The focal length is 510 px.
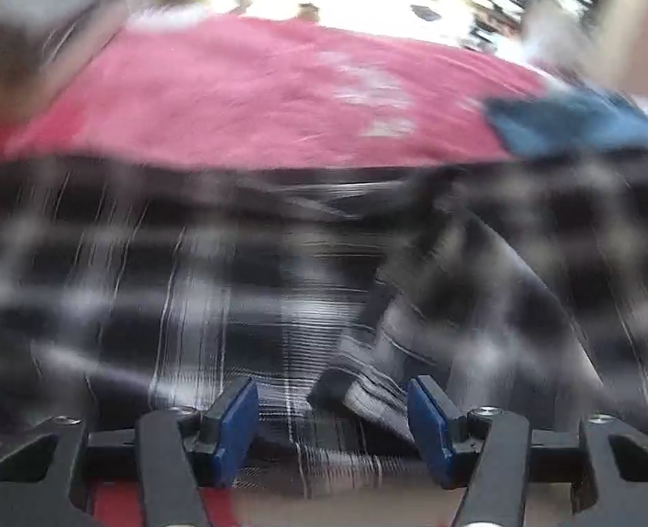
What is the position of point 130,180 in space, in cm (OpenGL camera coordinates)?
(-13.0, 5.6, -33.0)

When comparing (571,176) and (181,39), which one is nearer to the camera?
(571,176)

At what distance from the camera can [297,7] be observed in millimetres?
2120

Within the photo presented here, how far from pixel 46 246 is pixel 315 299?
0.550ft

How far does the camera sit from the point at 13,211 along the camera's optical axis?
0.301 metres

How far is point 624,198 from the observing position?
0.313 metres

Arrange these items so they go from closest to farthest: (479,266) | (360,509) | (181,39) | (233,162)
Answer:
(360,509) → (479,266) → (233,162) → (181,39)

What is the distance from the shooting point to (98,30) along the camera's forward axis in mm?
480

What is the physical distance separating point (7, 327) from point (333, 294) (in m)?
0.177

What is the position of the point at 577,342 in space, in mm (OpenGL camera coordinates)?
(141, -44, -263)

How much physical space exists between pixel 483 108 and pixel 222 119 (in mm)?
247

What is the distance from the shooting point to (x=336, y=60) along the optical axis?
1.693 feet

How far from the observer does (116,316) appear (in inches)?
9.80

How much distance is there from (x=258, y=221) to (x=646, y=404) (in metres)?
0.255

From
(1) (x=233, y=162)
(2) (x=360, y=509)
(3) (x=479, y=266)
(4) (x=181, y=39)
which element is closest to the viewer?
(2) (x=360, y=509)

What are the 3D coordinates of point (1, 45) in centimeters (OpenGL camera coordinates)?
(-28.6, 19.2, -36.3)

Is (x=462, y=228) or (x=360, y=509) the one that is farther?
(x=462, y=228)

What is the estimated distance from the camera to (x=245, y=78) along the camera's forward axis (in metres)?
0.473

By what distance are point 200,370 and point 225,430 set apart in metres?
0.144

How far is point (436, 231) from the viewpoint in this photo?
0.316 metres

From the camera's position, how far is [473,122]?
452mm

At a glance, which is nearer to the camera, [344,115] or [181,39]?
[344,115]

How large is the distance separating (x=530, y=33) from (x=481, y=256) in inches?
66.72
